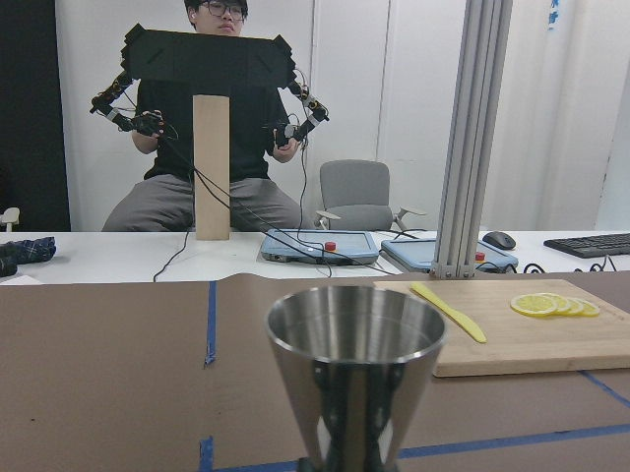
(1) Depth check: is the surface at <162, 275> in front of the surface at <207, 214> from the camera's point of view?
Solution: Yes.
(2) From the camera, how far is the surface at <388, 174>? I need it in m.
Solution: 2.59
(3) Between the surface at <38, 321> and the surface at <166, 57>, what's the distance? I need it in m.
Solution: 0.83
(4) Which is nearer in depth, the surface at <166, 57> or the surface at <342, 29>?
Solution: surface at <166, 57>
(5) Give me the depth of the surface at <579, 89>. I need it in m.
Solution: 2.42
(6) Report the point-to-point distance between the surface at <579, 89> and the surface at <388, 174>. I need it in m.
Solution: 1.09
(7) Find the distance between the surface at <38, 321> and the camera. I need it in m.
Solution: 0.56
